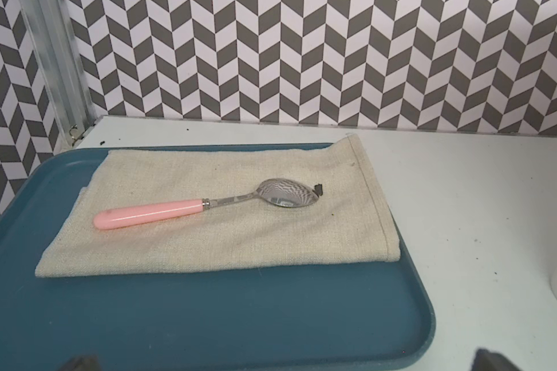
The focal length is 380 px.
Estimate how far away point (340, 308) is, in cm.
25.8
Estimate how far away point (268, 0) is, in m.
0.445
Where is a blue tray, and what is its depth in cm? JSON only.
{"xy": [173, 328], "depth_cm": 24.5}
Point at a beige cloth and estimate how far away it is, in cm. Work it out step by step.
Pixel: (253, 233)
Edges: (70, 214), (384, 197)
Size in the image = sqrt((384 - 70)^2 + (214 - 197)^2) = 314 px
Real size: about 26.4 cm
Depth = focal length * real size / size in the image = 380 * 26.4 / 314 = 31.9 cm
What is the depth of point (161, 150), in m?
0.399
